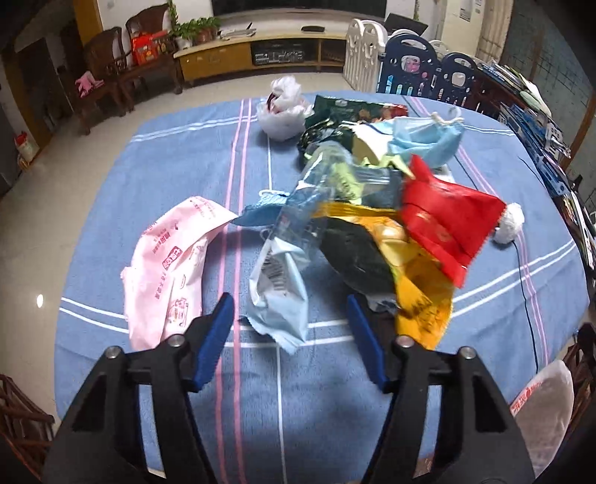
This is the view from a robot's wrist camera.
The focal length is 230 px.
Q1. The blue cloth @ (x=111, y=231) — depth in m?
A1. 0.220

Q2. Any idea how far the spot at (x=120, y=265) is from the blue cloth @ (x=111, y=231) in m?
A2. 0.059

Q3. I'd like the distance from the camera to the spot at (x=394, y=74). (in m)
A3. 0.962

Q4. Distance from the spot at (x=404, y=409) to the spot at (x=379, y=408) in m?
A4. 0.121

